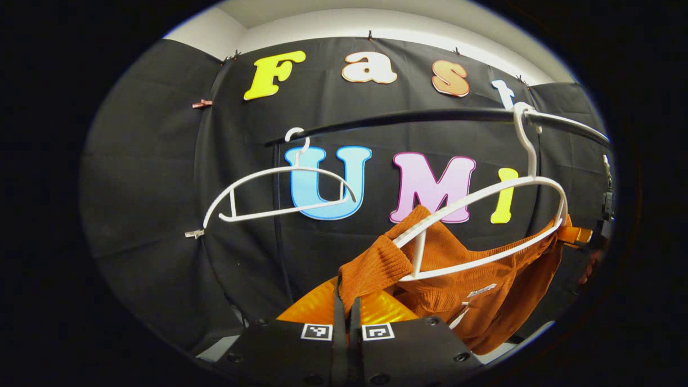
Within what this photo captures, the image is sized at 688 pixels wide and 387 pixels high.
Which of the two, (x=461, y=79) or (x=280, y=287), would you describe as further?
(x=280, y=287)

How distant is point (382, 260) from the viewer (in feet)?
0.396

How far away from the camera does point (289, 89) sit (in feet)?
2.134

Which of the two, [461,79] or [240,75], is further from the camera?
[240,75]

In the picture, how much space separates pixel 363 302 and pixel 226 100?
1.041 m

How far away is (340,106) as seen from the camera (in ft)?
2.147

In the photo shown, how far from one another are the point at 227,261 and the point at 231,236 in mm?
195

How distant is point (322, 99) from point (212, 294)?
4.239ft

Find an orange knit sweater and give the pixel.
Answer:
(476, 275)

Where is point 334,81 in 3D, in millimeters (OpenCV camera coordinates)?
(-40, -550, 641)

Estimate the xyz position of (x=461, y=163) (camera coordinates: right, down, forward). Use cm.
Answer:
(46.5, -13.7, 59.8)

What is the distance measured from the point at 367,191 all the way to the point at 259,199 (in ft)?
1.517

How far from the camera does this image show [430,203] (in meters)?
0.628

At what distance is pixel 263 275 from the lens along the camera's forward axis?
2.561ft

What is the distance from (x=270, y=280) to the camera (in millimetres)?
787

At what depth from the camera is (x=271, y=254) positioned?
0.760 metres

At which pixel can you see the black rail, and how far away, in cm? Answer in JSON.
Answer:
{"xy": [425, 117], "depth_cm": 18.6}

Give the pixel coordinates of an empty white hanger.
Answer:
(279,191)

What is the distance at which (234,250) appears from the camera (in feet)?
2.483

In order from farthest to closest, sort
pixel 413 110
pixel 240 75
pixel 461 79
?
pixel 240 75
pixel 461 79
pixel 413 110
